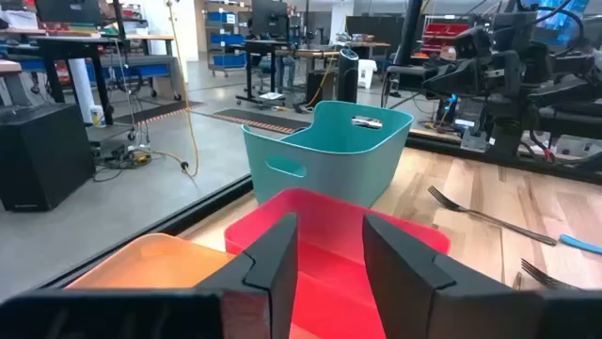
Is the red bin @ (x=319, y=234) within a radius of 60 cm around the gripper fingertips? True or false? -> True.
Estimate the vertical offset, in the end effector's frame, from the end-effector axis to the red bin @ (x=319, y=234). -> 14.0 cm down.
